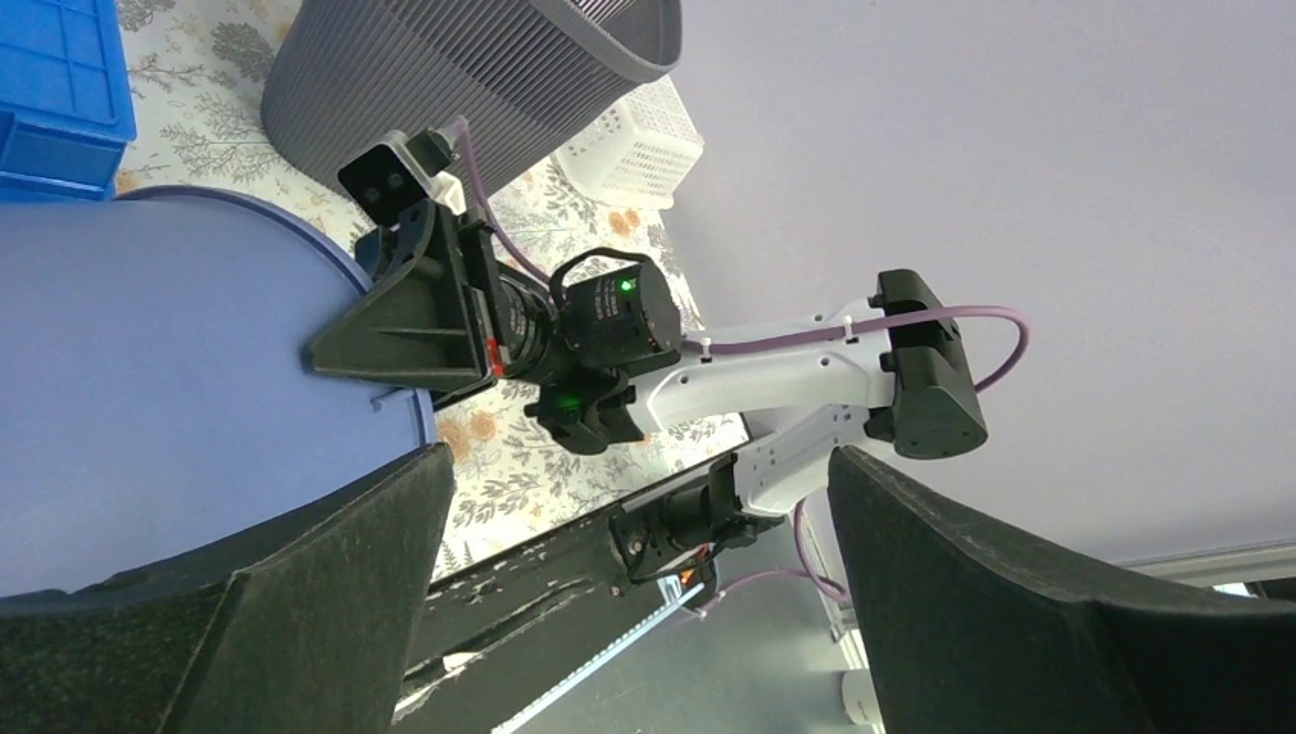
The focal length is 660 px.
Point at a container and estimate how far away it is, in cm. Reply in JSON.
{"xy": [388, 64], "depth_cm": 47.5}
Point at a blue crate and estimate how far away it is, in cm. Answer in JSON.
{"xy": [64, 87], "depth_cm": 38.6}
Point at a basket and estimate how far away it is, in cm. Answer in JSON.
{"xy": [627, 159], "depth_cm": 85.8}
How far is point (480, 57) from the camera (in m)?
0.46
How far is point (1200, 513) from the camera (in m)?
0.74
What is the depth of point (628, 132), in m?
0.82
